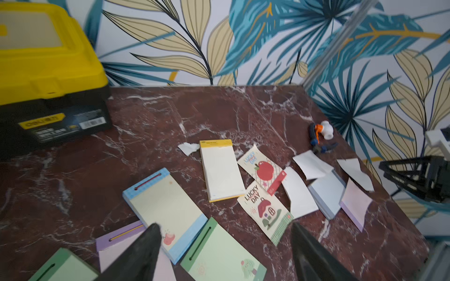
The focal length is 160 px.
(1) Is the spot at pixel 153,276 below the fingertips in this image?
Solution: Yes.
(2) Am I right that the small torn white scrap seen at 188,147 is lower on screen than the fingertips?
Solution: No.
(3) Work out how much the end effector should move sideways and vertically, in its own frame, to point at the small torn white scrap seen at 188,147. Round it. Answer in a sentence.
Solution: Move 10 centimeters left and 12 centimeters down.
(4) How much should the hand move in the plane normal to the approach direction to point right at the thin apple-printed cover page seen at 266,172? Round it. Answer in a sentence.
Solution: Go 12 centimeters right and 19 centimeters down.
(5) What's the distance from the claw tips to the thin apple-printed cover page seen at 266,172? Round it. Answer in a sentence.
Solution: I estimate 36 centimeters.
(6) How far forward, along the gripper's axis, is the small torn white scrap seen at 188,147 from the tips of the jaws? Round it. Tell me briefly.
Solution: Roughly 30 centimeters.
